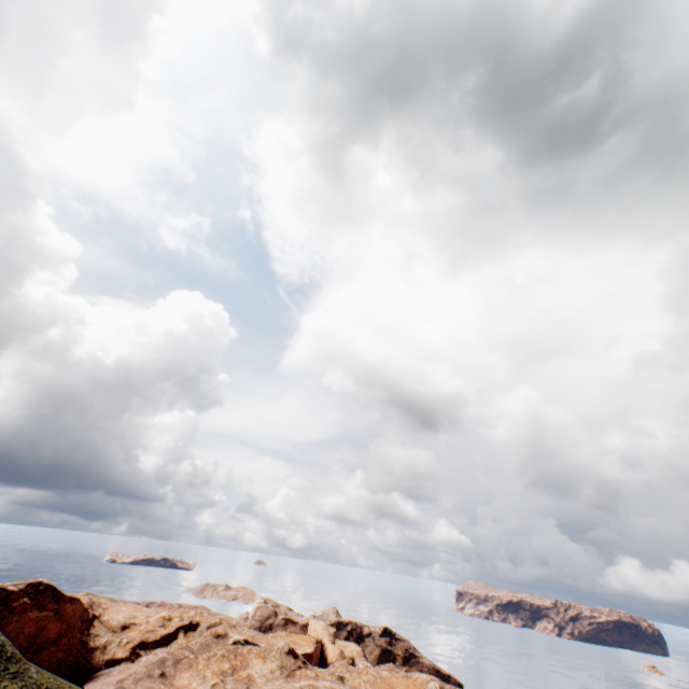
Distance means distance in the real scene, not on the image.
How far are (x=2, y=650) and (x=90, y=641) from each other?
963 inches

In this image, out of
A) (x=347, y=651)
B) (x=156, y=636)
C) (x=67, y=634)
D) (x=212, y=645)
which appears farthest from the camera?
(x=347, y=651)

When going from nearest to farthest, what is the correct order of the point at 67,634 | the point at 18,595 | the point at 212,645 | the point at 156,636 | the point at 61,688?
the point at 61,688 < the point at 18,595 < the point at 67,634 < the point at 212,645 < the point at 156,636

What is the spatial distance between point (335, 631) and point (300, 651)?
764 inches

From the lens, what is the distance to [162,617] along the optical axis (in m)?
61.2

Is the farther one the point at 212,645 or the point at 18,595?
the point at 212,645

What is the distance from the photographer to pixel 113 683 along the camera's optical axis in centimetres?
3497

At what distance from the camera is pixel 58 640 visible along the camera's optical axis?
4184 cm

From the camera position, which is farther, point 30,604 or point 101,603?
point 101,603

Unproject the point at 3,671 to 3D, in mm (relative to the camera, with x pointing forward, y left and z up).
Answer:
(27594, 27292, -26171)

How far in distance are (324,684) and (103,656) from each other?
30.4 metres

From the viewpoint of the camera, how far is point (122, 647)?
164 ft

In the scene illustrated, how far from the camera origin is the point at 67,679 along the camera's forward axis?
38000 mm

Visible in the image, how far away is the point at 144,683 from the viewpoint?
35969mm

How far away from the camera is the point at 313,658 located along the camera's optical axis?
64.4 m

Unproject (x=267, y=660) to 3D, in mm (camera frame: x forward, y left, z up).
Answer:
(49438, 11046, -45343)

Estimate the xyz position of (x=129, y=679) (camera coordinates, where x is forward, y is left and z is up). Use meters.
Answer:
(36.03, 22.46, -35.07)

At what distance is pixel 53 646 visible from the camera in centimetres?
4116

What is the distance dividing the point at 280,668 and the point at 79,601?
1126 inches

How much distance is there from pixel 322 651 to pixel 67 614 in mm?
50561

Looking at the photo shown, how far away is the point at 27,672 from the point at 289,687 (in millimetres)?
24368

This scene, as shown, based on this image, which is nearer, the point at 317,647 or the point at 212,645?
the point at 212,645

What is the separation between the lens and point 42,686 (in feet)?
97.6
